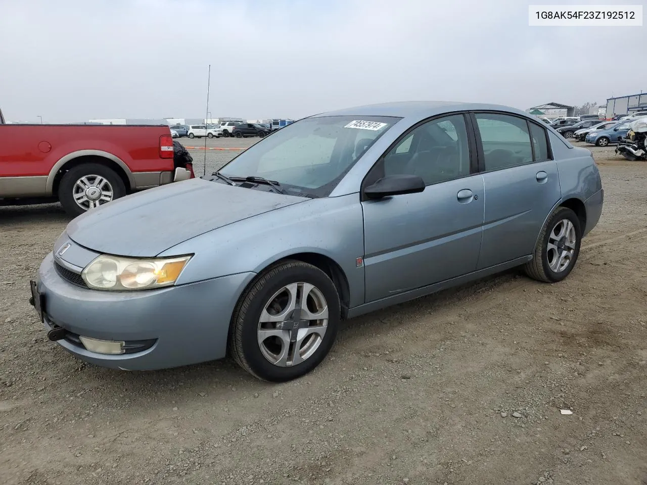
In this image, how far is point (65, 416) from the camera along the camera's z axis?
272 cm

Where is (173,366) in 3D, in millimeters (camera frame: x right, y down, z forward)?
(-779, 640, 2748)

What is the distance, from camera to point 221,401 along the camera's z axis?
2883mm

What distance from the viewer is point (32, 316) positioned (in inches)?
155

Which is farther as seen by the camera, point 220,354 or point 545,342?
point 545,342

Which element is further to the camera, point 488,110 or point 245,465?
point 488,110

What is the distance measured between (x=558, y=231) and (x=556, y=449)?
8.40ft

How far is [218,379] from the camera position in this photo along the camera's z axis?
3109mm

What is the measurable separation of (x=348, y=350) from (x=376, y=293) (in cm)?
42

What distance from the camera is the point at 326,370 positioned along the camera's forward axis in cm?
320

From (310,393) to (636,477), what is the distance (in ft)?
5.18

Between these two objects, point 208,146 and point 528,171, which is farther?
point 208,146

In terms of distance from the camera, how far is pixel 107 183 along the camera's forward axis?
710 cm

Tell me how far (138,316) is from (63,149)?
16.6 ft

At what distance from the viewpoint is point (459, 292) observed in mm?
4512

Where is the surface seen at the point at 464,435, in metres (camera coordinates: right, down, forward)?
(0.69, 0.94, 2.58)

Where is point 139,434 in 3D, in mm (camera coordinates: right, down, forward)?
(-900, 940, 2594)

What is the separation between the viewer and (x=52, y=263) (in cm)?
309

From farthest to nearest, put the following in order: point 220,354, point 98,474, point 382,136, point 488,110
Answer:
point 488,110 > point 382,136 > point 220,354 > point 98,474

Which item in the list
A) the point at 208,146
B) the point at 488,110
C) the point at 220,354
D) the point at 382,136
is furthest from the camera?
the point at 208,146

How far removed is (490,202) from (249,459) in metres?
2.48

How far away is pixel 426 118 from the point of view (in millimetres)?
3707

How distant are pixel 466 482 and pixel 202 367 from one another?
170 cm
